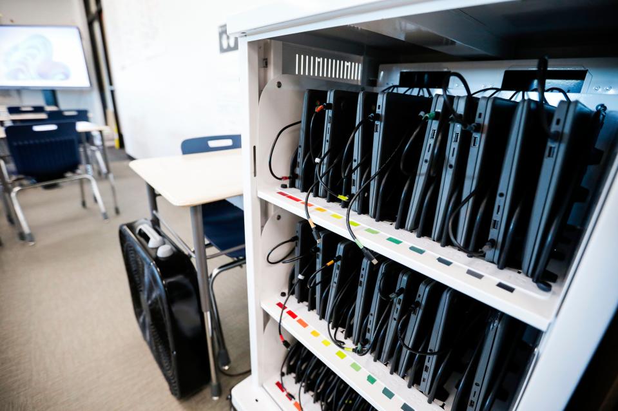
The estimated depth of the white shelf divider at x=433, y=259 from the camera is 0.576 m.
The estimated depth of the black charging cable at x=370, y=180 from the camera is 0.659 m.
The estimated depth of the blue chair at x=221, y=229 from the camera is 1.327 m.
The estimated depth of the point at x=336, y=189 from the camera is 0.769 m.
